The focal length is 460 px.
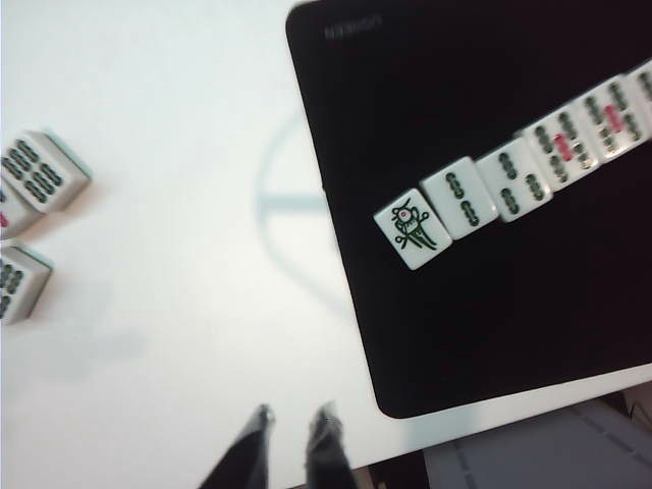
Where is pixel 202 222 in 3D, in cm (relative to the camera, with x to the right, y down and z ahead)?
(-9.1, -1.6, 31.6)

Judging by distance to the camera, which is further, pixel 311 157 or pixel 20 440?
pixel 20 440

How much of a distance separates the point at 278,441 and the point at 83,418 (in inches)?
5.66

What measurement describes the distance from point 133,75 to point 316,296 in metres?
0.189

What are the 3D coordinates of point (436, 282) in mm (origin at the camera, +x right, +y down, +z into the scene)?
(70, 25, 316)

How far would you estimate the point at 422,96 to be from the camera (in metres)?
0.297

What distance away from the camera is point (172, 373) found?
33.3 centimetres

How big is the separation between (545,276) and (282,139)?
199 mm

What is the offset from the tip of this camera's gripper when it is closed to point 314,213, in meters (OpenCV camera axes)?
(-0.005, -0.060, 0.218)

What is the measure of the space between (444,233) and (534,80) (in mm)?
113

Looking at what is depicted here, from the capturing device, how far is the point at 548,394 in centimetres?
33.0

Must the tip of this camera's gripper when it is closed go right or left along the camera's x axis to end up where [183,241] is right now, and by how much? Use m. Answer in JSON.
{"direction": "left", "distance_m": 0.094}

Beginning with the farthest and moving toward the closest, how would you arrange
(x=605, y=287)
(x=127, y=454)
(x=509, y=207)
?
(x=127, y=454), (x=605, y=287), (x=509, y=207)

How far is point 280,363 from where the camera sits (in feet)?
1.082

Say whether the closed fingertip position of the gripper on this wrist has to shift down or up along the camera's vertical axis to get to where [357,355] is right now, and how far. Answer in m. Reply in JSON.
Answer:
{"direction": "down", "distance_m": 0.040}

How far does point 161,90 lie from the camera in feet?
0.994

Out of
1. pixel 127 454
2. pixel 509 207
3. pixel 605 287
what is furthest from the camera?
pixel 127 454

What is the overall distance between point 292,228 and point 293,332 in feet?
0.242

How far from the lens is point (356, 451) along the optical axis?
33.8 centimetres

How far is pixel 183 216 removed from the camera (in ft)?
1.036

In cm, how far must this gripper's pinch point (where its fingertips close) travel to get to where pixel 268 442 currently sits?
26.8

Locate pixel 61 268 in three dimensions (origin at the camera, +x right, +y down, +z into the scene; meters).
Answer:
(-0.190, 0.016, 0.323)

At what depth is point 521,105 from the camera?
29.7 cm

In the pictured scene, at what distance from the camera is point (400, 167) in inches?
12.00

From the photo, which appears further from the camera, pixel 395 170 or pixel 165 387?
pixel 165 387

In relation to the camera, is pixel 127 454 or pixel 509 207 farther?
pixel 127 454

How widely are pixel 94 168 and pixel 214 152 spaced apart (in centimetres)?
8.2
